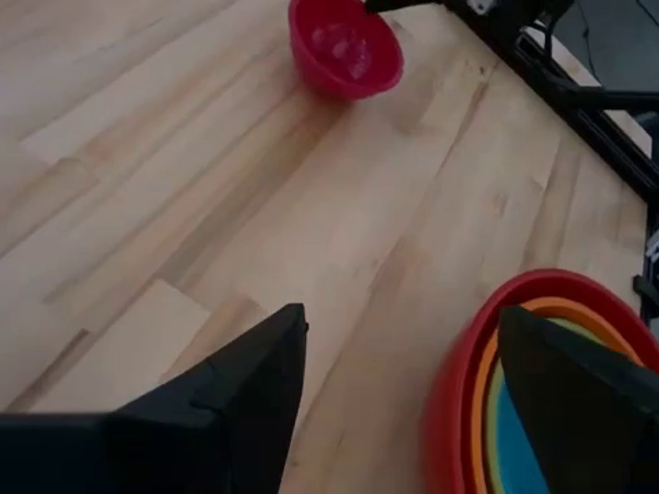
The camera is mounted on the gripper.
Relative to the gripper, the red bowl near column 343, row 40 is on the left.
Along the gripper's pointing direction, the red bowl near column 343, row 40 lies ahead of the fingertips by 38 cm.
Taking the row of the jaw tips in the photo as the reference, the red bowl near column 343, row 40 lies above it.
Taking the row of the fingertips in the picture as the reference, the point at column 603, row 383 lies below it.
